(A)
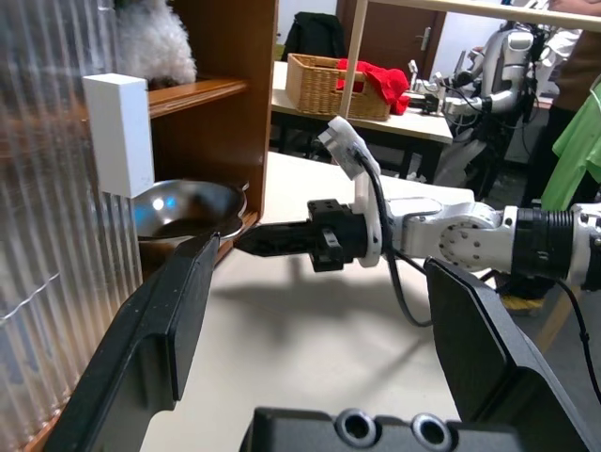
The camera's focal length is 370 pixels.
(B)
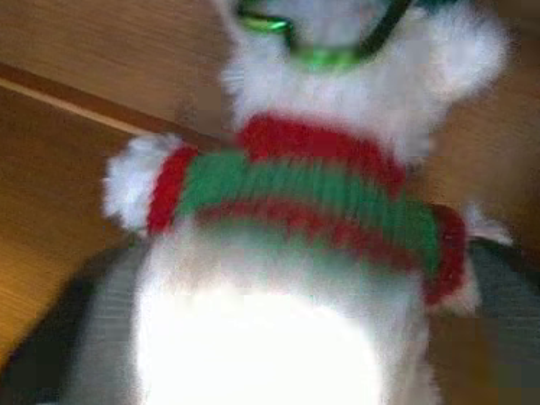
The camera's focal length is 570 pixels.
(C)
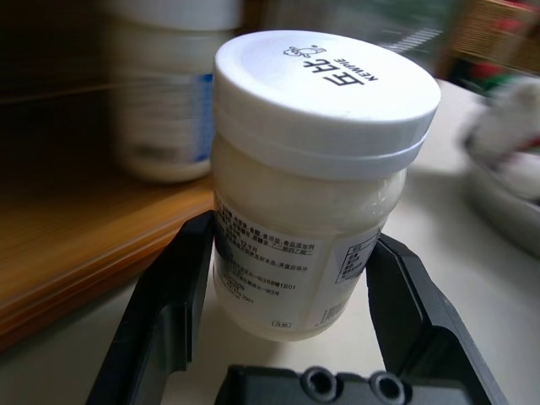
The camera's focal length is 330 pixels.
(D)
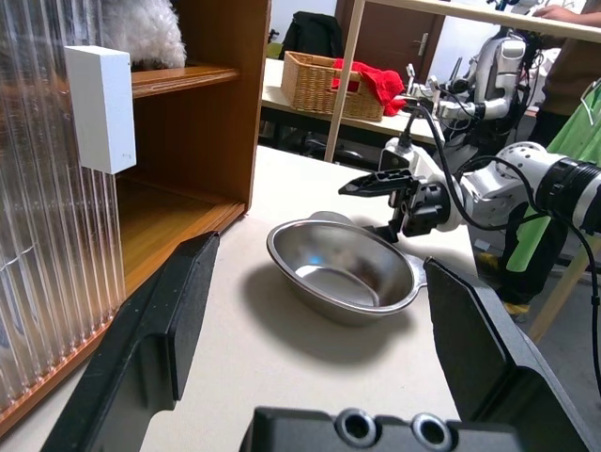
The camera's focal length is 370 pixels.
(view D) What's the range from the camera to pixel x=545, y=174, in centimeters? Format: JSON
{"answer_cm": 37.6}
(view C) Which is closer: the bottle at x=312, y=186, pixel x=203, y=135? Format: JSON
{"answer": "bottle at x=312, y=186"}
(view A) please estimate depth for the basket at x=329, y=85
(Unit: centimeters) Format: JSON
{"answer_cm": 124.8}
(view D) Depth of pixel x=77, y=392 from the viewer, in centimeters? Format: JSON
{"answer_cm": 6.1}
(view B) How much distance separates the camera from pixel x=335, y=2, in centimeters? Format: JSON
{"answer_cm": 16.2}
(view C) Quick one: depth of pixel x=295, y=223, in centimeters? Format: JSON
{"answer_cm": 7.6}
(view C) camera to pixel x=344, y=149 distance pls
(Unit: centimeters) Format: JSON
{"answer_cm": 6.3}
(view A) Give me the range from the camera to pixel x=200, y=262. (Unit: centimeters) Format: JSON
{"answer_cm": 8.9}
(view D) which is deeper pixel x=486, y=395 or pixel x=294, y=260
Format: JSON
{"answer": "pixel x=294, y=260"}
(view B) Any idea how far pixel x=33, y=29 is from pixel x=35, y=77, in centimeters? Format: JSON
{"answer_cm": 2.5}
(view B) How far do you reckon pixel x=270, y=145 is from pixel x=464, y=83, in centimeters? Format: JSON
{"answer_cm": 6.3}
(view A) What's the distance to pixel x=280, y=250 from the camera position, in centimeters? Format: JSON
{"answer_cm": 33.9}
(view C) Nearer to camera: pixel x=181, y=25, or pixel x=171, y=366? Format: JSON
{"answer": "pixel x=171, y=366"}
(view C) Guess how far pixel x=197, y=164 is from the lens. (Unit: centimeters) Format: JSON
{"answer_cm": 16.9}
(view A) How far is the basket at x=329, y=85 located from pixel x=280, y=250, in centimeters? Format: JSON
{"answer_cm": 104.5}
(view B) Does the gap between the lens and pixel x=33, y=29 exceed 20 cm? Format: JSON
{"answer": true}
